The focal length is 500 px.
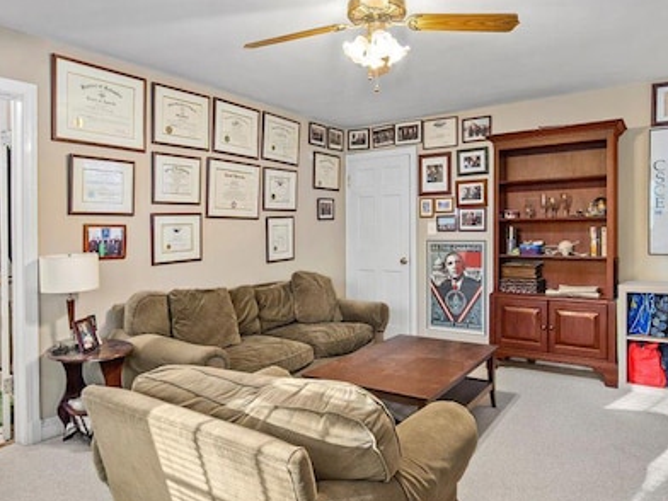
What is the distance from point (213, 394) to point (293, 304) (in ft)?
10.3

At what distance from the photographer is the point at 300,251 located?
5278mm

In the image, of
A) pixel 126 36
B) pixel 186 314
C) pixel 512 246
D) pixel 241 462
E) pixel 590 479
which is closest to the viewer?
pixel 241 462

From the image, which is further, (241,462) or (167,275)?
(167,275)

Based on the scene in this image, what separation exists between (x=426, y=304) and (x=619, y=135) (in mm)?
2419

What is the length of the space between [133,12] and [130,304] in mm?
1841

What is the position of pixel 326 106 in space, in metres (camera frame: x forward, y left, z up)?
(4.83, 0.07, 1.40)

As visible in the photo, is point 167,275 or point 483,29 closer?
point 483,29

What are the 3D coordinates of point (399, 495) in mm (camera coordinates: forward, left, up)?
(1391, -179, -663)

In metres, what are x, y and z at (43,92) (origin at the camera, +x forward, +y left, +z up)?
(3.14, 1.81, 0.99)

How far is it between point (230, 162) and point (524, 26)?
258 cm

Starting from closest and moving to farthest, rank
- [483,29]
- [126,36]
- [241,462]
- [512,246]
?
1. [241,462]
2. [483,29]
3. [126,36]
4. [512,246]

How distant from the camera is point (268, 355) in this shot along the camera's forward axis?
3574 millimetres

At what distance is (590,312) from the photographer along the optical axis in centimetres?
419

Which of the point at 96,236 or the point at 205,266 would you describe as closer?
the point at 96,236

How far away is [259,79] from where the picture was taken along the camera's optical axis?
3.95 m

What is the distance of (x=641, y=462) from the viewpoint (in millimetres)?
2787

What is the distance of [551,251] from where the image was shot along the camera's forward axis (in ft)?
15.2

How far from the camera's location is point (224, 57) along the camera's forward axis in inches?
136

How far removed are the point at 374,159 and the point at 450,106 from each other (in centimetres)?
111

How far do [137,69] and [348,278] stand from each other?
3245 mm

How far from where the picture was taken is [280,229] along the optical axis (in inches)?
197

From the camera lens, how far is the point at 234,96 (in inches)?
173
